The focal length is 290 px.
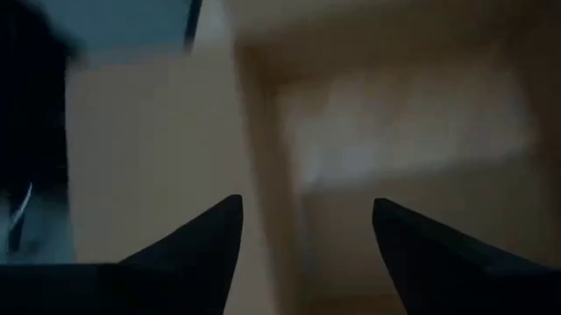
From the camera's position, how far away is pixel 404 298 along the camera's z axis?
83 millimetres

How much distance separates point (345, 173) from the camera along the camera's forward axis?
0.40m

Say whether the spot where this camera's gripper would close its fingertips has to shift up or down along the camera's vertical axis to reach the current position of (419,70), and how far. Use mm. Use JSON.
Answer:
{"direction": "up", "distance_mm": 143}

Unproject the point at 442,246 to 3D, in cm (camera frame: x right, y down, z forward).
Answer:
(3.8, 2.1, 6.8)

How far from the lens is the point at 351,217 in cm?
39.3

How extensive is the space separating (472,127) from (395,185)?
12.5 cm

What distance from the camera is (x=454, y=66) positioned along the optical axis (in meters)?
0.39

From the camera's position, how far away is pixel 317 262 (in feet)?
1.29

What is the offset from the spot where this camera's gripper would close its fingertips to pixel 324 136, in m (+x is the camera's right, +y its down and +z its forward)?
(0.050, -0.050, 0.306)

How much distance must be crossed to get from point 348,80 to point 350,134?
0.08 meters

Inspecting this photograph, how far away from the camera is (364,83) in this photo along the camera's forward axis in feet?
1.36

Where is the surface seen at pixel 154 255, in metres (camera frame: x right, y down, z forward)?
(-0.028, 0.021, 0.061)

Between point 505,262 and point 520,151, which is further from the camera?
point 520,151

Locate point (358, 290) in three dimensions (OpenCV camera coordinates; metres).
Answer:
(0.100, 0.174, 0.376)

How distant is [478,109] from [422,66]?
93mm

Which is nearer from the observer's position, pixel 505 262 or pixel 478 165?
pixel 505 262

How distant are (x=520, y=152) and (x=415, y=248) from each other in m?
0.38

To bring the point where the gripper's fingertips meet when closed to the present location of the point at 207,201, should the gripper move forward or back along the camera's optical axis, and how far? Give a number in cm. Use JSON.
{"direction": "forward", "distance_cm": 14.6}

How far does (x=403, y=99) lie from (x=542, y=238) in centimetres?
23.6

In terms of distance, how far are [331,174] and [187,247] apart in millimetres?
351

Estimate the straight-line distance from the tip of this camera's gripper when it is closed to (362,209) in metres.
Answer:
0.30

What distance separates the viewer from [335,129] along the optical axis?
414 millimetres

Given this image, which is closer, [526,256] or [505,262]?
[505,262]

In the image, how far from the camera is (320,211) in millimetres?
402

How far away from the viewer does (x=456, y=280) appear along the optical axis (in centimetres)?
6.3
